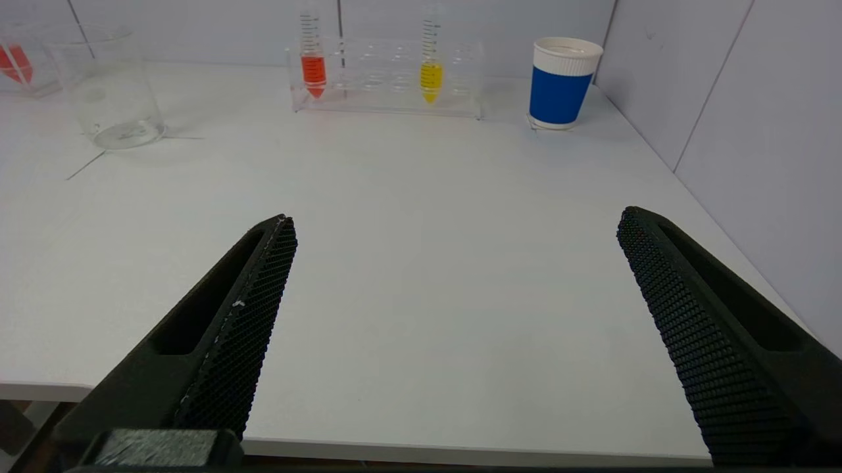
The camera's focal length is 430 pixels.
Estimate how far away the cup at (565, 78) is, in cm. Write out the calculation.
Real size ≈ 10.7 cm
Edge pixels: (562, 129), (569, 38)
Size in the image = √((569 - 562)² + (129 - 38)²) = 91 px
Depth = focal length × real size / size in the image = 430 × 10.7 / 91 = 50.6 cm
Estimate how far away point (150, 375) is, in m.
0.070
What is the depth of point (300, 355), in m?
0.251
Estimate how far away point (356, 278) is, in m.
0.305
